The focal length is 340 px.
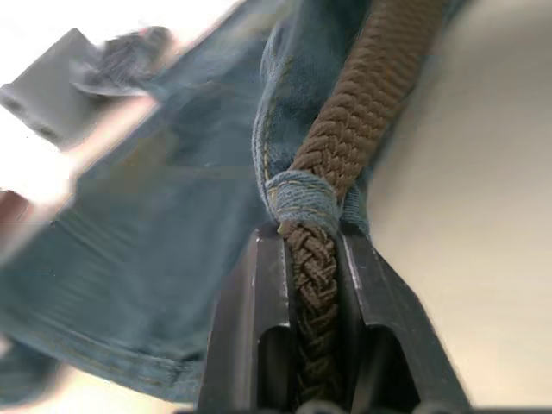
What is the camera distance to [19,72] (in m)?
0.449

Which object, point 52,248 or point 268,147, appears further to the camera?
point 52,248

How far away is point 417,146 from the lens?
0.173m

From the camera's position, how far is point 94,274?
226mm

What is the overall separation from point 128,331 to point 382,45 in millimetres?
177

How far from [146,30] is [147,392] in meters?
0.546

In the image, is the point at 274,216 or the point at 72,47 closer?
the point at 274,216

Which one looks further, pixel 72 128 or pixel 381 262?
pixel 72 128

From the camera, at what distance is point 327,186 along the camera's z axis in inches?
3.33

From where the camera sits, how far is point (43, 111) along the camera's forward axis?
0.470 m

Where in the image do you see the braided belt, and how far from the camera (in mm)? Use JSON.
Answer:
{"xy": [362, 120], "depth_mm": 99}

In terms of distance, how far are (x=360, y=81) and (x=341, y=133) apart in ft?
0.073

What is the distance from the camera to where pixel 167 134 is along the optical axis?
295mm

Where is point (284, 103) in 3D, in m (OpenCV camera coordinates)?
(0.003, -0.034, 0.112)

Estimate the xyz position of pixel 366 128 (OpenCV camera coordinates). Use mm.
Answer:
(26, -23, 98)

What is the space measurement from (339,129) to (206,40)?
0.401 m

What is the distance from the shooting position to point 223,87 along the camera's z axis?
0.962ft

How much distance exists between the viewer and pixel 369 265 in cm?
6.6
